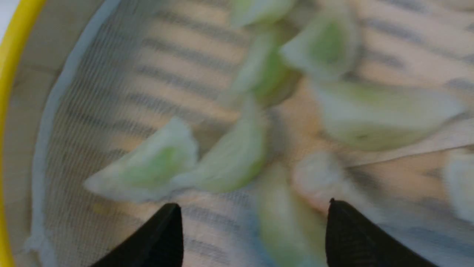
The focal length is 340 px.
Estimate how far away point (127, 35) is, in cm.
14.5
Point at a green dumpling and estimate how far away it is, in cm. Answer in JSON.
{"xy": [283, 218], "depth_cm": 13.4}
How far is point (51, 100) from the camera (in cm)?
13.4
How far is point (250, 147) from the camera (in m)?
0.135
